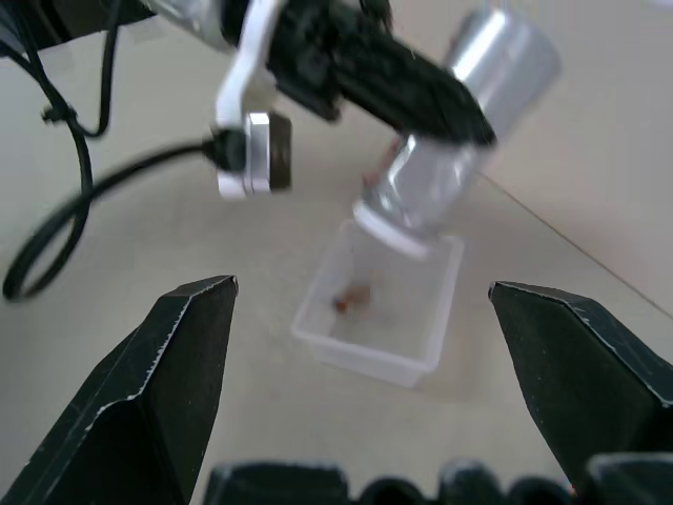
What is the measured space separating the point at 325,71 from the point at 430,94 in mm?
48

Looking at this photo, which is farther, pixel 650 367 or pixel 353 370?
pixel 353 370

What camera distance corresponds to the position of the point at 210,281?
91 mm

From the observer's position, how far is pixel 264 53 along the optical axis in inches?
7.16

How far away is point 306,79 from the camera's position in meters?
0.19

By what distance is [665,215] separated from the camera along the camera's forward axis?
312 mm

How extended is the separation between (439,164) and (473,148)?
1.7cm

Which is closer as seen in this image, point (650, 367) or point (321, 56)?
point (650, 367)

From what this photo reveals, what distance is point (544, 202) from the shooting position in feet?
1.08

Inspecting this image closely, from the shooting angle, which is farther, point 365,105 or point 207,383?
point 365,105

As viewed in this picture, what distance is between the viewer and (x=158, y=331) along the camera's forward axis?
0.07 meters

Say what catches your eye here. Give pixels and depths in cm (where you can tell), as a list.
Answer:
- jar (429, 177): 19.9 cm
- clear box (383, 351)

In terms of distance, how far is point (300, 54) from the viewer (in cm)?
18.6

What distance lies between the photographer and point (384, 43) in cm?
17.8

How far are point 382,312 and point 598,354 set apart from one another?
21.0 cm

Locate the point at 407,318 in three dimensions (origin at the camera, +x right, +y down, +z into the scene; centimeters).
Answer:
(5.0, 4.2, 26.9)

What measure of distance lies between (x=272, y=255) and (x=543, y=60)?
21.0 cm

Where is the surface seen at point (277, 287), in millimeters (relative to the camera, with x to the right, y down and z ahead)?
(-38, 25, 295)
